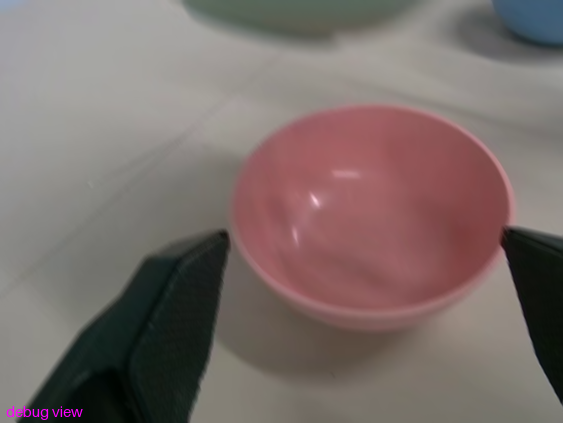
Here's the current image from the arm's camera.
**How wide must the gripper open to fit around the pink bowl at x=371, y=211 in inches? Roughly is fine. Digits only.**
5

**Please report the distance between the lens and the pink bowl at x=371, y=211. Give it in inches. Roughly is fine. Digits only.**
9

